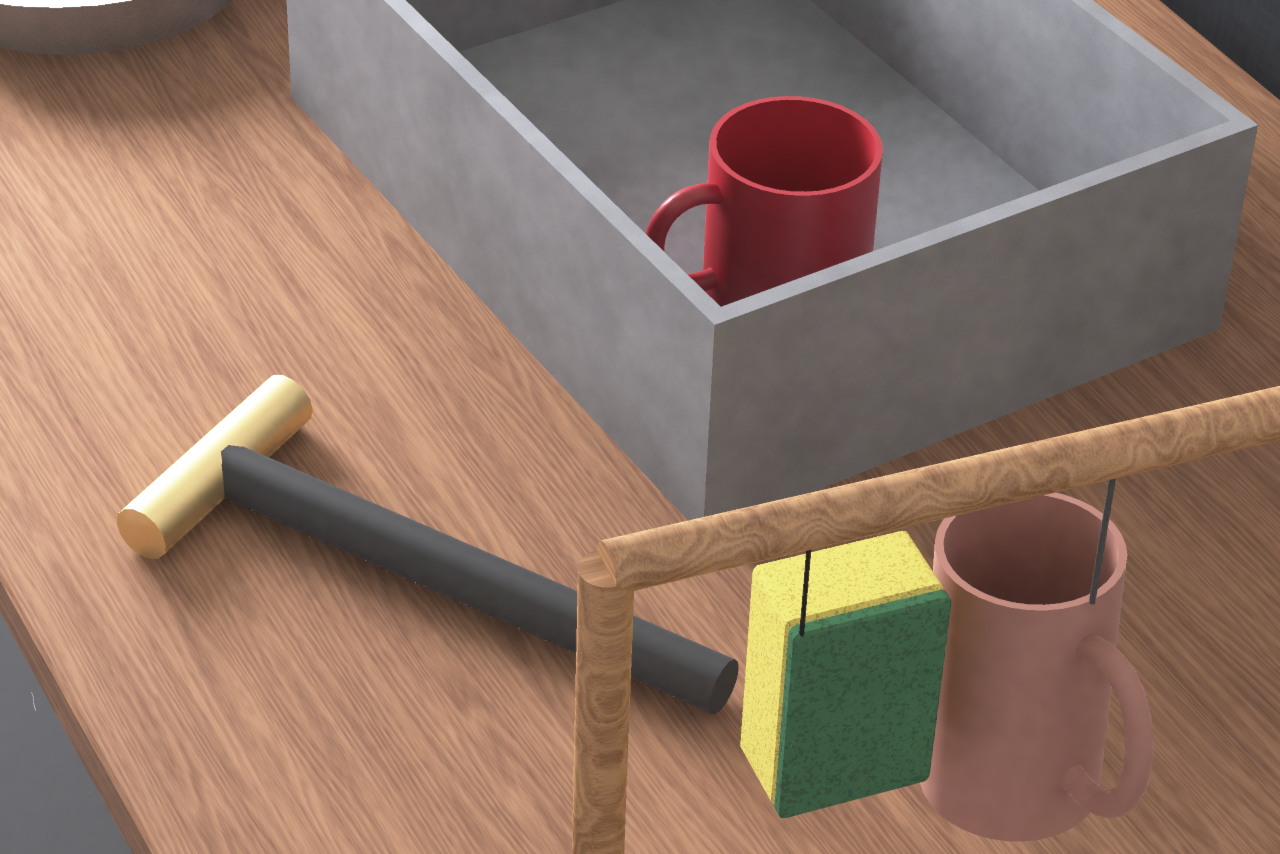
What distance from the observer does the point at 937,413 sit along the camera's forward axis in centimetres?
144.8

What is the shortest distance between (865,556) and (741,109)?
1.555 ft

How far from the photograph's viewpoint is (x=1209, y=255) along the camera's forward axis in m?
1.493

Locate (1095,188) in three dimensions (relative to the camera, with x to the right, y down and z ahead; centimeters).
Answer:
(20.5, -10.7, 141.7)

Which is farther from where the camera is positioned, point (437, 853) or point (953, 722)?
point (437, 853)

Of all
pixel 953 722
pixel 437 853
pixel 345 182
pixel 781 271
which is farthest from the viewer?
pixel 345 182

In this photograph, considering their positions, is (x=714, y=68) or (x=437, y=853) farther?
(x=714, y=68)

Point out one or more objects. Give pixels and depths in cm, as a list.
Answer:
- hammer (388,541): 136.4 cm

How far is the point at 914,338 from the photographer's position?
55.41 inches

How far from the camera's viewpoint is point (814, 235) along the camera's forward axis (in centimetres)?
146.7

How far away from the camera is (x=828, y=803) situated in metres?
1.103

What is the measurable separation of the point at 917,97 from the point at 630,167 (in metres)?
0.168

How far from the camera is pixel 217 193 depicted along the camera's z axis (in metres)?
1.594

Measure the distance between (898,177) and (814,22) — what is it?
0.490 feet

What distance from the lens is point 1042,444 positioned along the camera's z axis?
103.1 cm

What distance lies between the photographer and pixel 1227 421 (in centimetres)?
104.5

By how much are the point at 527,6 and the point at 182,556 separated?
449 mm

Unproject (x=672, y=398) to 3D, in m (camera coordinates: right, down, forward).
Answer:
(0.014, -0.013, 1.387)
